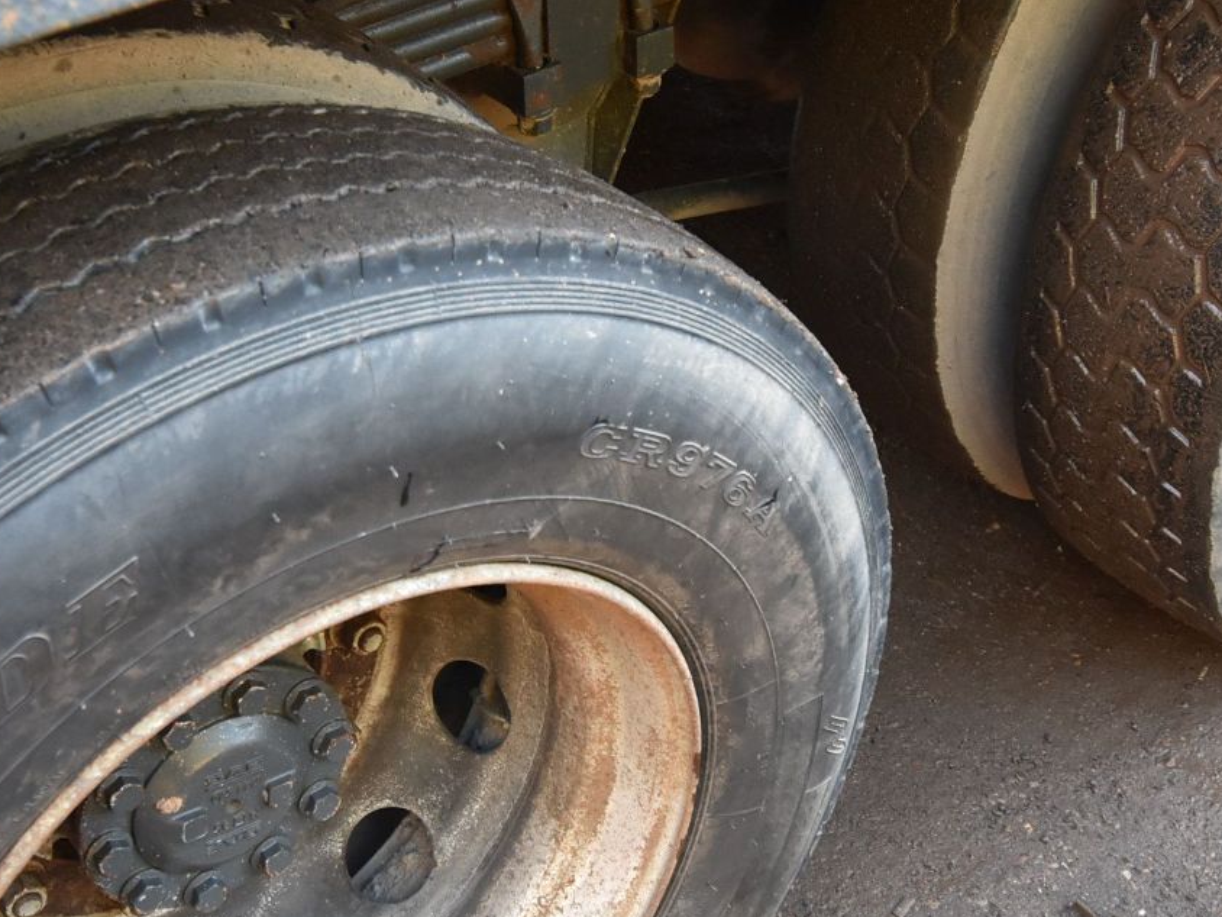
Longest visible extent of the black hub cap located at (222, 791)? Answer in a sentence. The real-world length of the black hub cap located at (222, 791) comes to approximately 0.17 metres.
